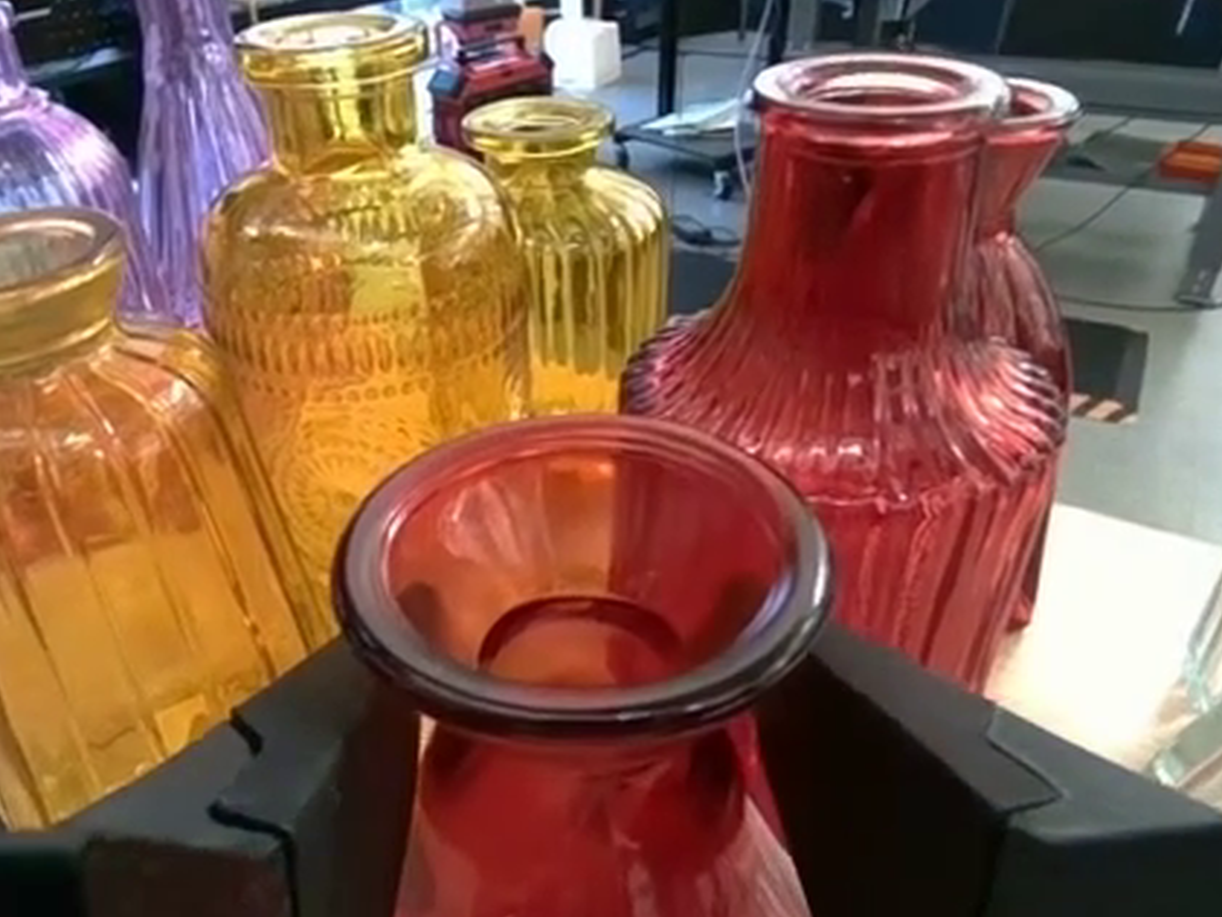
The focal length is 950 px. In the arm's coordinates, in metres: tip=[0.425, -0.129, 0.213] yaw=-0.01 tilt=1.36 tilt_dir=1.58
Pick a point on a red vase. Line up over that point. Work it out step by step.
Red vase: at (581, 573)
Spot straight below the gripper: (591, 636)
Error right in the image ≈ 0.000 m
Error up in the image ≈ -0.001 m
Image right, in the arm's axes = (cos(yaw), sin(yaw)) = (cos(-0.01), sin(-0.01)) = (1.000, -0.010)
Image up, in the arm's axes = (-sin(yaw), cos(yaw)) = (0.010, 1.000)
Move = error right × image right + error up × image up = 0.000 × (1.000, -0.010) + (-0.001) × (0.010, 1.000) = (0.000, -0.001) m
Target = tip + move = (0.425, -0.129) + (0.000, -0.001) = (0.425, -0.130) m
Length of the move = √(0.000² + (-0.001)²) = 0.001 m
Lined up already (within 0.02 m)? 0.001 < 0.02, so yes
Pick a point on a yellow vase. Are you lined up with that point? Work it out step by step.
Yellow vase: at (117, 599)
Spot straight below the gripper: (591, 636)
Error right in the image ≈ -0.066 m
Error up in the image ≈ 0.021 m
Image right, in the arm's axes = (cos(yaw), sin(yaw)) = (cos(-0.01), sin(-0.01)) = (1.000, -0.010)
Image up, in the arm's axes = (-sin(yaw), cos(yaw)) = (0.010, 1.000)
Move = error right × image right + error up × image up = -0.066 × (1.000, -0.010) + 0.021 × (0.010, 1.000) = (-0.066, 0.022) m
Target = tip + move = (0.425, -0.129) + (-0.066, 0.022) = (0.359, -0.107) m
Length of the move = √((-0.066)² + 0.022²) = 0.070 m
Lined up (within 0.02 m)? 0.070 ≥ 0.02, so no
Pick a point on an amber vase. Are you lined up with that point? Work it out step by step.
Amber vase: at (361, 259)
Spot straight below the gripper: (591, 636)
Error right in the image ≈ -0.033 m
Error up in the image ≈ 0.076 m
Image right, in the arm's axes = (cos(yaw), sin(yaw)) = (cos(-0.01), sin(-0.01)) = (1.000, -0.010)
Image up, in the arm's axes = (-sin(yaw), cos(yaw)) = (0.010, 1.000)
Move = error right × image right + error up × image up = -0.033 × (1.000, -0.010) + 0.076 × (0.010, 1.000) = (-0.032, 0.076) m
Target = tip + move = (0.425, -0.129) + (-0.032, 0.076) = (0.393, -0.053) m
Length of the move = √((-0.032)² + 0.076²) = 0.082 m
Lined up (within 0.02 m)? 0.082 ≥ 0.02, so no
